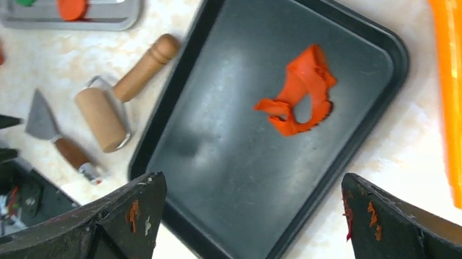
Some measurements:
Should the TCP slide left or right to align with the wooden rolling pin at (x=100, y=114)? left
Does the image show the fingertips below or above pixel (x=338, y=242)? above
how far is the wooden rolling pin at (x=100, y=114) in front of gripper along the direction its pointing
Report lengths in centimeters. 23.2 centimeters
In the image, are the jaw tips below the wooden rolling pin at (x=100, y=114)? yes
